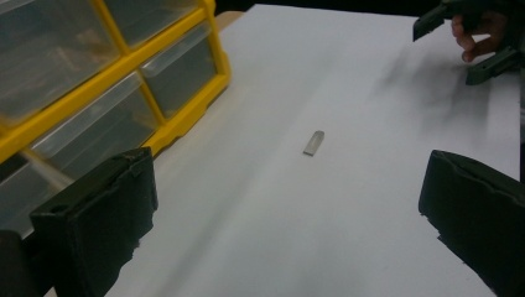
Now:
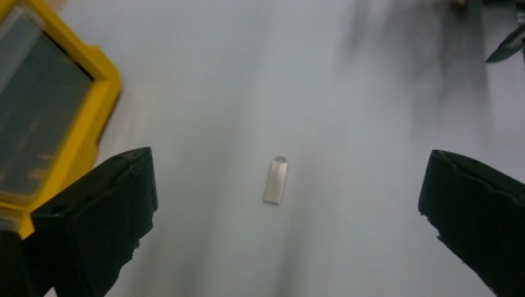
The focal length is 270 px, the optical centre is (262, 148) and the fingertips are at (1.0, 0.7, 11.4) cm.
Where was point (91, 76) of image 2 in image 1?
[216, 70]
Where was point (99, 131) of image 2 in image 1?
[210, 101]
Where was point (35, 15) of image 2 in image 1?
[209, 27]
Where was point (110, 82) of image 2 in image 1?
[226, 76]
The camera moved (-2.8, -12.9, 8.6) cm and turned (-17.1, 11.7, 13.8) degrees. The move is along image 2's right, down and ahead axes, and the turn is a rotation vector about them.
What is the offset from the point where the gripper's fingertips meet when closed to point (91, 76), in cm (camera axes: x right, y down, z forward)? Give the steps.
In image 1: (216, 70)
Lens distortion: small
Corrected for the turn = (216, 70) rotated by (17.1, -11.7, -13.8) degrees = (112, -13)
Shift in y = -13 - 76 = -89 px
Pixels from centre = -13 - 148 = -161 px
Depth = (focal length * move down - pixels from centre * move ahead) / shift = (270 * (-12.9) - (-161) * 8.6) / (-89) = (-3483 - (-1384.6)) / (-89) = -2098.4 / (-89) = 23.6 cm
Right of the camera ~ -15.2 cm
Down from the camera ~ -6.4 cm
From the fingertips = (right, down, depth) - fingertips = (-15.2, -6.4, 23.6) - (1.0, 0.7, 11.4) = (-16.2, -7.1, 12.2) cm
Between the fingers? no
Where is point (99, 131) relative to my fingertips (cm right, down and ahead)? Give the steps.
In image 1: (210, 101)
Lens distortion: small
Corrected for the turn = (210, 101) rotated by (17.1, -11.7, -13.8) degrees = (118, 29)
Shift in y = 29 - 131 = -102 px
Pixels from centre = 29 - 148 = -119 px
Depth = (focal length * move down - pixels from centre * move ahead) / shift = (270 * (-12.9) - (-119) * 8.6) / (-102) = (-3483 - (-1023.4)) / (-102) = -2459.6 / (-102) = 24.1 cm
Right of the camera ~ -14.7 cm
Down from the camera ~ -1.5 cm
From the fingertips = (right, down, depth) - fingertips = (-14.7, -1.5, 24.1) - (1.0, 0.7, 11.4) = (-15.7, -2.2, 12.7) cm
Between the fingers? no
